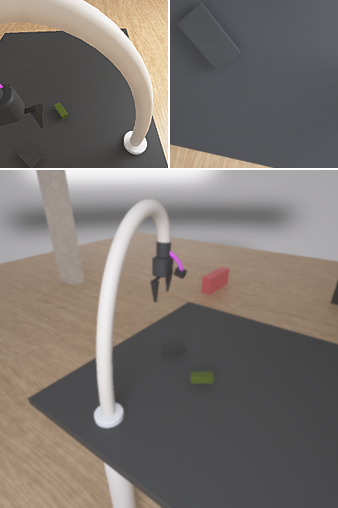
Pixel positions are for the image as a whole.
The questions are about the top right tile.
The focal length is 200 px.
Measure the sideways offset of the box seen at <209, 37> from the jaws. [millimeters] 68 millimeters to the left, roughly.
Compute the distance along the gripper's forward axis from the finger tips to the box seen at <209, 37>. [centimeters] Around 24.5 centimeters to go.
